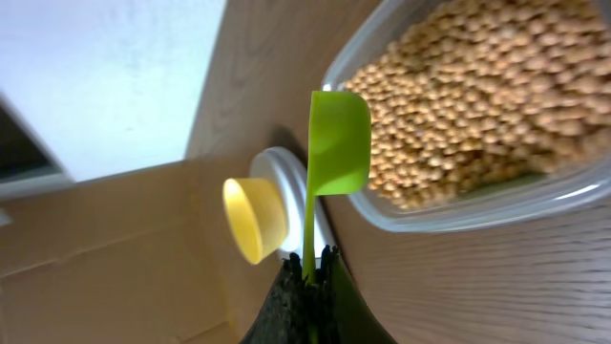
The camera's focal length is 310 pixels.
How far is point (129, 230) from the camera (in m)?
1.029
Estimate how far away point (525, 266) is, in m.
0.198
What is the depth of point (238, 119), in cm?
57.1
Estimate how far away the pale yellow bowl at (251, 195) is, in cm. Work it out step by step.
Real size ≈ 9.9 cm
Edges: (245, 178), (269, 254)
Apparent size = √((269 - 245)² + (254 - 178)²) = 80 px
Depth = focal length × real size / apparent size = 310 × 9.9 / 80 = 38.4 cm
